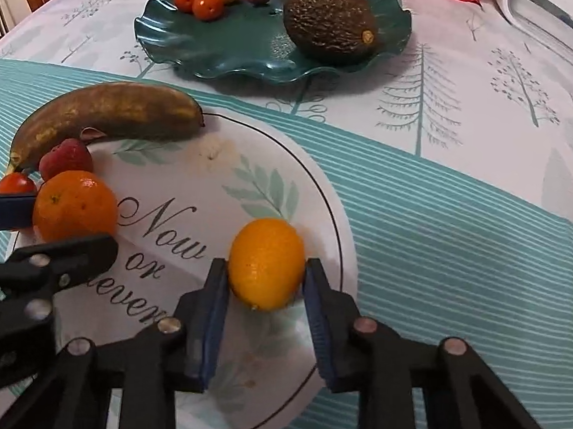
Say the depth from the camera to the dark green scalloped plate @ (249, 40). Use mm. Approx. 224mm
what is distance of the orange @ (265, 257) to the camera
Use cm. Approx. 10.8cm
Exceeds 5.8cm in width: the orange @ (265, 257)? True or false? False
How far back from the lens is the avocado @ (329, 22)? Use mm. Approx. 167mm
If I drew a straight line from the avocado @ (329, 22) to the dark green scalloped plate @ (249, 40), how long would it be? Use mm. Approx. 80mm
